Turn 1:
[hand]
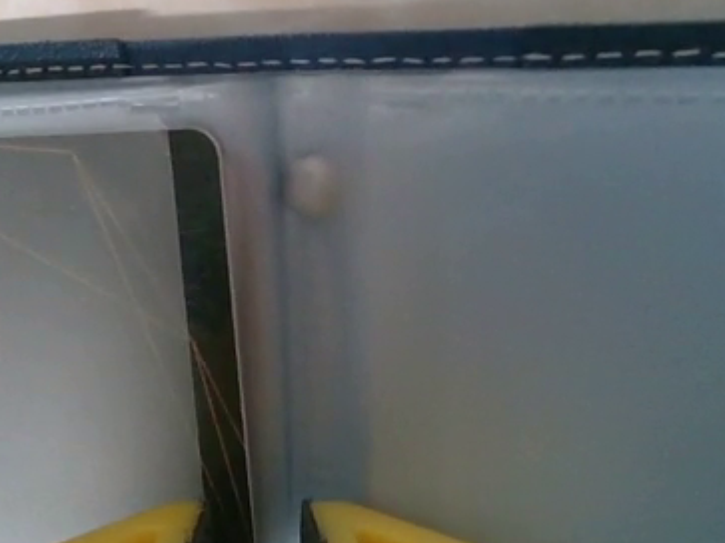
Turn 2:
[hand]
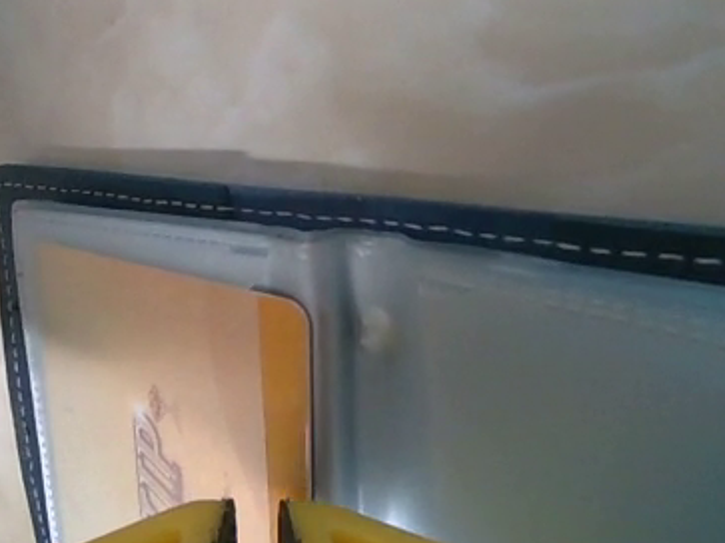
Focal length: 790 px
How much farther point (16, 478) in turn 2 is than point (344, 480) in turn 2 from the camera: 2.3 inches.
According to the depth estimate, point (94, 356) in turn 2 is 4.9 inches from the camera.
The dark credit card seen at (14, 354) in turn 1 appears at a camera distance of 3.8 inches.
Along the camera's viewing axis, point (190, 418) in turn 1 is 3.7 inches out.
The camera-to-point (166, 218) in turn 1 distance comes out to 3.4 inches.
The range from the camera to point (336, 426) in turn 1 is 3.7 inches.
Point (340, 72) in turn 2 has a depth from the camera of 3.7 inches.
